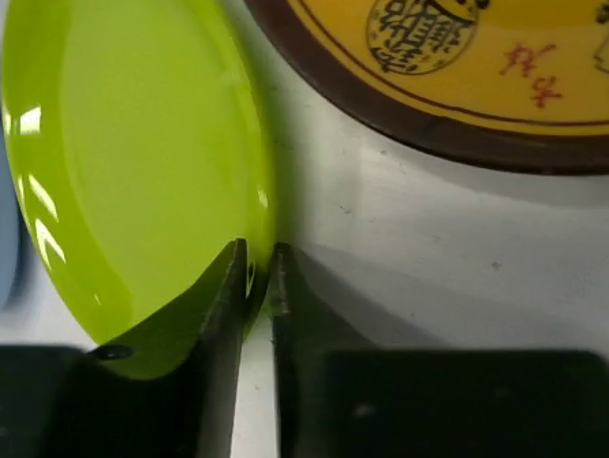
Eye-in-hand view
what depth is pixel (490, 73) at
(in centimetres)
9.5 centimetres
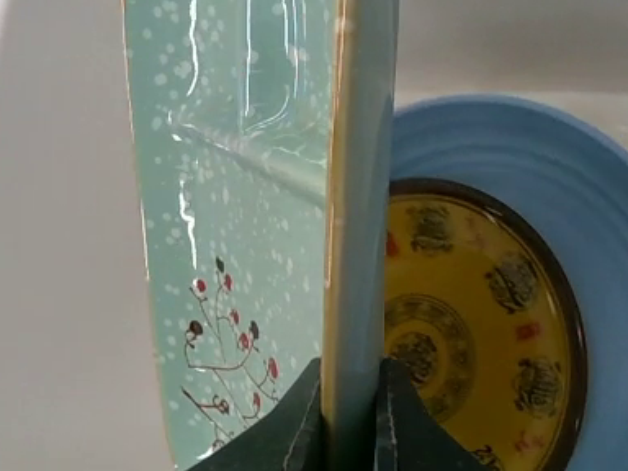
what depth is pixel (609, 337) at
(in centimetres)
23.2 centimetres
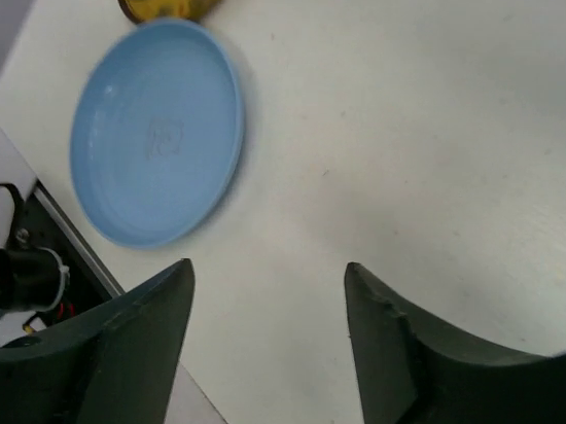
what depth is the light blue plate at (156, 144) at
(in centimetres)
37.2 centimetres
